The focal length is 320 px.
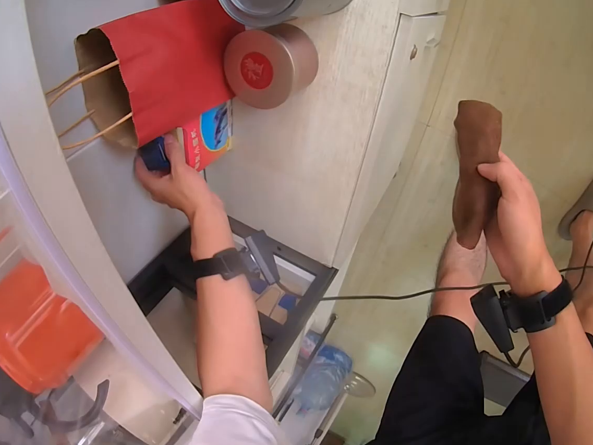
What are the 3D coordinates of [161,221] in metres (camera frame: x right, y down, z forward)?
(-0.239, -0.003, 0.532)

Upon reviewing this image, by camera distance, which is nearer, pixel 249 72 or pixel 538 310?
pixel 538 310

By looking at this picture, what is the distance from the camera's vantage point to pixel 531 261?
227 mm

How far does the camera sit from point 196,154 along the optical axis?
447 millimetres

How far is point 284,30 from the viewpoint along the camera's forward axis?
0.361 metres

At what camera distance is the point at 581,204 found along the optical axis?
1.999ft

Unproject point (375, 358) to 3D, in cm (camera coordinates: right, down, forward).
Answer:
(46.0, 79.0, 170.8)

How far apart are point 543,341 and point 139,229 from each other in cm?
59.1

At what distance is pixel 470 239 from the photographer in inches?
11.31

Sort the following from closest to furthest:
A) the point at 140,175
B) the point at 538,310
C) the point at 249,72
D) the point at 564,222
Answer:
the point at 538,310
the point at 249,72
the point at 140,175
the point at 564,222

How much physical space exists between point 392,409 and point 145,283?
0.495 m

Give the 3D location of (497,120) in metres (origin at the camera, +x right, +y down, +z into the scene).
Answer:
(0.200, -0.104, 0.263)

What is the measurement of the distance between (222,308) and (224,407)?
0.110 metres

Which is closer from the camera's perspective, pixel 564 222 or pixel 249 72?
pixel 249 72

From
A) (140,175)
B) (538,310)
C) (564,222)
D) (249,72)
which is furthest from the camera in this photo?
(564,222)

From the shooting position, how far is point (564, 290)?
213 millimetres

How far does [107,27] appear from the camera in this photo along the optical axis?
0.734 ft

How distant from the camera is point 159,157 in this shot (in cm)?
41.3

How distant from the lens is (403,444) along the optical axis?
0.373m

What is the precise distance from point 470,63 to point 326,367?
1.557 metres

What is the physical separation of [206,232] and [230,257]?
43mm

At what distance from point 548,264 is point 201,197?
1.281 feet

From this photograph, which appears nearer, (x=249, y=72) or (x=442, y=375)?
(x=249, y=72)
